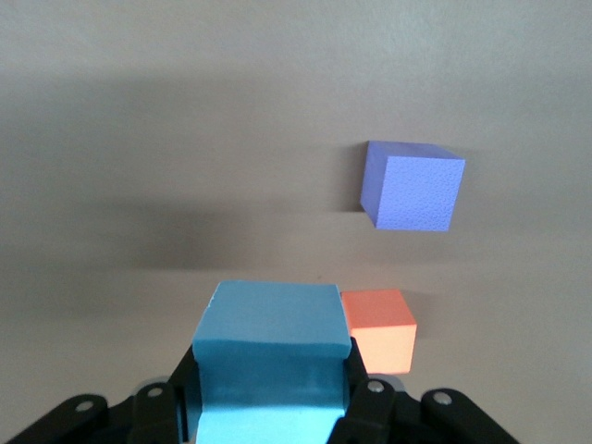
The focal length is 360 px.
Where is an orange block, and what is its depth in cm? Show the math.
Pixel: (381, 327)
Edge pixels: (378, 290), (382, 373)
Span in the image = √((382 - 378)² + (373 - 290)²) = 83 px
Actual span ≈ 8.1 cm
Distance = focal length × actual span / span in the image = 360 × 8.1 / 83 = 35.1 cm
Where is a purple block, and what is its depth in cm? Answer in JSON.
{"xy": [413, 190], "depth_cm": 27.4}
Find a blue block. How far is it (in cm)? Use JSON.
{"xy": [269, 347], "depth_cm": 15.0}
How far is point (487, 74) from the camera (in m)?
0.299
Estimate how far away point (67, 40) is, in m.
0.272
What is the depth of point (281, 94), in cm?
29.7
